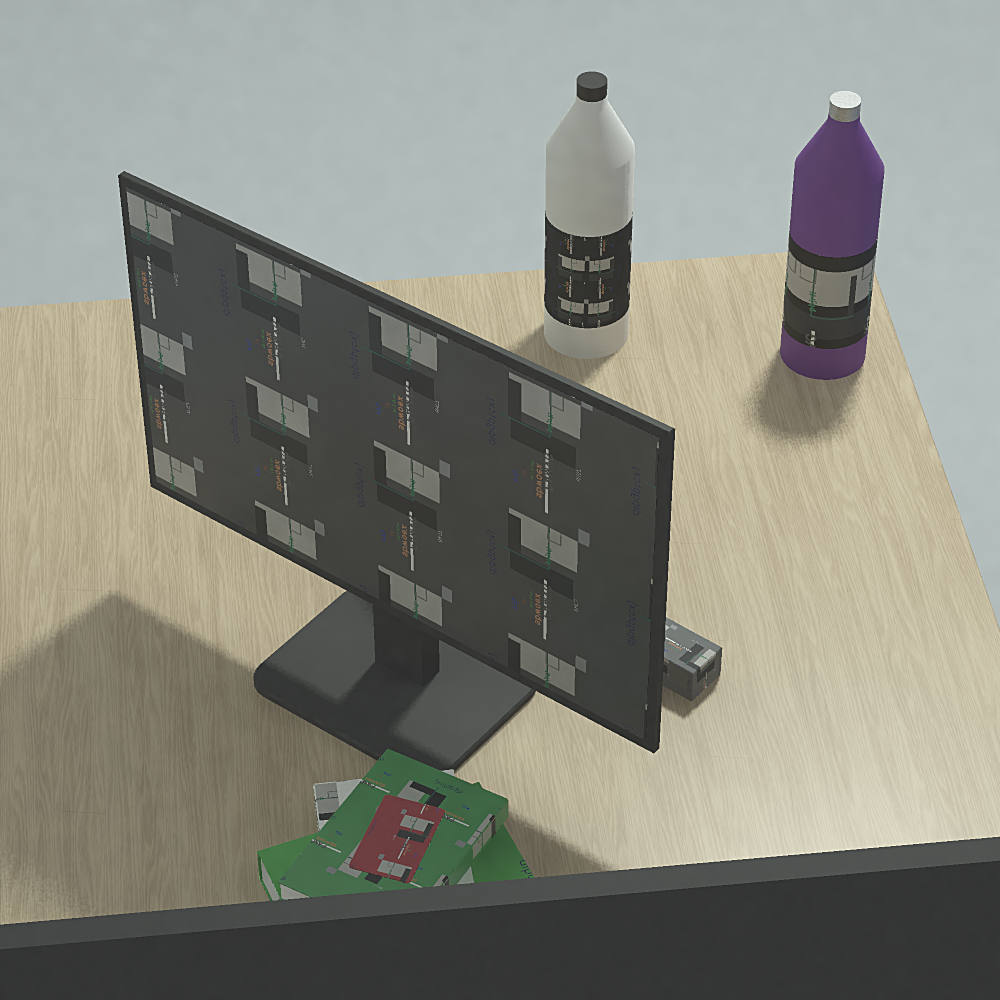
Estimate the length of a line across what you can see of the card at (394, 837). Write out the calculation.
True size ≈ 5.3 cm
Edge pixels: (369, 825), (424, 852)
Size in pixels = √((424 − 369)² + (852 − 825)²) = 61 px
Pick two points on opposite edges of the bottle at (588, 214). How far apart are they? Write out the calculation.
True size ≈ 8.7 cm
Edge pixels: (545, 214), (632, 215)
Size in pixels = √((632 − 545)² + (215 − 214)²) = 87 px
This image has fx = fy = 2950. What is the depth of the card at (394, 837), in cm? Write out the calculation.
Distance from the camera = focal length × true size ÷ size in pixels = 2950 × 5.3 ÷ 61 = 256.3 cm
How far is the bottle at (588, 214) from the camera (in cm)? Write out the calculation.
Distance from the camera = focal length × true size ÷ size in pixels = 2950 × 8.7 ÷ 87 = 295.0 cm
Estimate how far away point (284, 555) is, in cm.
266.9
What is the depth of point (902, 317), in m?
4.454
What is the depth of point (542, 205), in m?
4.672
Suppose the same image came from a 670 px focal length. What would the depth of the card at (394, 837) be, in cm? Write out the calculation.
Distance from the camera = focal length × true size ÷ size in pixels = 670 × 5.3 ÷ 61 = 58.2 cm
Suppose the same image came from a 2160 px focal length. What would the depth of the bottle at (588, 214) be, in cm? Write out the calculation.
Distance from the camera = focal length × true size ÷ size in pixels = 2160 × 8.7 ÷ 87 = 216.0 cm
